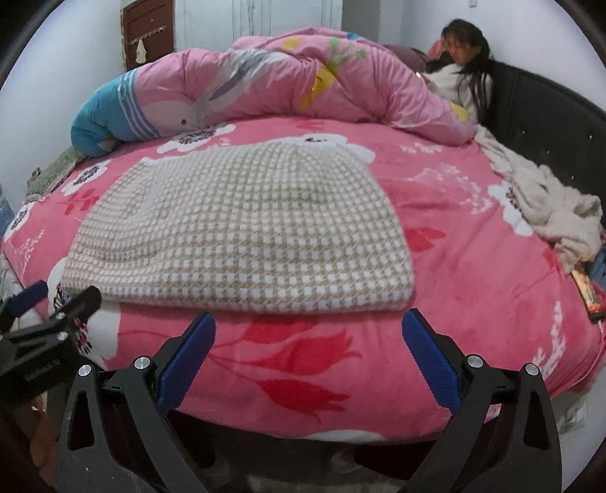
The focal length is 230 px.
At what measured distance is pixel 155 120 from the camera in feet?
1.827

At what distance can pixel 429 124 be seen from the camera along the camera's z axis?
1.770ft

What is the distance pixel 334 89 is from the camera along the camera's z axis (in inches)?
22.19

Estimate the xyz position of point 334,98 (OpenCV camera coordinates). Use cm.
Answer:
(7.4, -44.6, 58.1)

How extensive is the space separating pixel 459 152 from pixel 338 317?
622 millimetres

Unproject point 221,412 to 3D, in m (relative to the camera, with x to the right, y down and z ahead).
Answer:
(-0.080, 0.149, 0.164)

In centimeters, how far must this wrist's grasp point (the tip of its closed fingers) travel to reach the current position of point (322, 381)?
9.1

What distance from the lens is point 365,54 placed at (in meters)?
0.506

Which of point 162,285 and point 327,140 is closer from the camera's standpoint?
point 162,285

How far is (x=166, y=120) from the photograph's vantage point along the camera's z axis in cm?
57.5

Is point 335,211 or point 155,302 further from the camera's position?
point 335,211

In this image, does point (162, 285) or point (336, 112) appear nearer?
point (162, 285)

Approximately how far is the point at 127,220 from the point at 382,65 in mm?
753

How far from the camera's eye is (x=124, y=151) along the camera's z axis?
57.8 cm

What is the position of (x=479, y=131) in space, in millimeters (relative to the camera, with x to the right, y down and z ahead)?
(616, -429, 594)

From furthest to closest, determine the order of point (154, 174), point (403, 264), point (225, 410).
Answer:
point (154, 174) > point (403, 264) > point (225, 410)

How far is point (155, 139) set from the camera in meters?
0.624

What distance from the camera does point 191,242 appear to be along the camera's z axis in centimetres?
21.4

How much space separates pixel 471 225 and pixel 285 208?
11.61 inches

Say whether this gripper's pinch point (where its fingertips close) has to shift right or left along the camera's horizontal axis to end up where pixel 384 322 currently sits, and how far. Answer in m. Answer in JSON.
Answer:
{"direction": "right", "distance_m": 0.071}

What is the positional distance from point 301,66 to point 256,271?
0.639 meters

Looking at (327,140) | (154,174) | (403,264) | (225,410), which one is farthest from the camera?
(327,140)

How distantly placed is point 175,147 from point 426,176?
2.112 feet

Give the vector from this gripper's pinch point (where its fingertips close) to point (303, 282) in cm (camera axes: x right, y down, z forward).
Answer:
(-0.6, -0.7, 8.2)

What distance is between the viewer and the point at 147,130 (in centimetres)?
58.0

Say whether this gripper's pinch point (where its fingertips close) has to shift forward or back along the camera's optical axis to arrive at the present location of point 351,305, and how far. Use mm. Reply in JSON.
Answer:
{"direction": "forward", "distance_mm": 73}

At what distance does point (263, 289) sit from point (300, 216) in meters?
0.091
